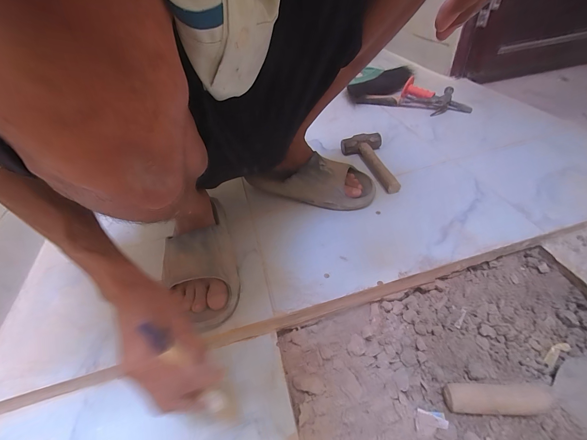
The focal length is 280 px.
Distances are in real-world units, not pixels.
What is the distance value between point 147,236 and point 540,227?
2.651 feet

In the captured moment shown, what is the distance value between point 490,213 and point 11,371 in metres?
0.86

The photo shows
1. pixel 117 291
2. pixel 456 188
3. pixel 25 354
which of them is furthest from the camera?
pixel 456 188

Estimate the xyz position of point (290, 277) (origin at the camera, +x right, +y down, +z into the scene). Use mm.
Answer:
(-6, 102, 489)

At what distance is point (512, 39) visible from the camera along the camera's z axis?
0.94 metres

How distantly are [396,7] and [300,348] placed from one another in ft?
1.66

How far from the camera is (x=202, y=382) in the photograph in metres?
0.31

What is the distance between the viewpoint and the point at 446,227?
1.756 ft

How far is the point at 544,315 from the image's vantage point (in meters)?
0.45

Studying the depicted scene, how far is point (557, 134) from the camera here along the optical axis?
0.68 m

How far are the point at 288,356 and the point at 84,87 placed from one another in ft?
1.47

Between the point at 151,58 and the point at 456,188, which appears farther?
the point at 456,188

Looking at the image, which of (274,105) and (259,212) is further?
(259,212)

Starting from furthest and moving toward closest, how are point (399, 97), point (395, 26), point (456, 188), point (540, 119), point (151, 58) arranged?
point (399, 97)
point (540, 119)
point (456, 188)
point (395, 26)
point (151, 58)

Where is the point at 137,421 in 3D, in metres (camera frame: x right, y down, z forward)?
(-0.215, 0.280, 0.385)

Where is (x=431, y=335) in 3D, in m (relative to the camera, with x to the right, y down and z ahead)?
(0.221, 0.184, 0.444)

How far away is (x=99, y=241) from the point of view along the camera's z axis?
331 millimetres

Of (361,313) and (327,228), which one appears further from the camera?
(327,228)

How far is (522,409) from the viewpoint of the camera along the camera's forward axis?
0.36 metres

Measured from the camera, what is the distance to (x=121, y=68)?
121mm

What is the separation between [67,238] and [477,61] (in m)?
1.29

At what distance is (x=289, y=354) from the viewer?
45.8cm

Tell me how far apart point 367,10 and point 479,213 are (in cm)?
41.7
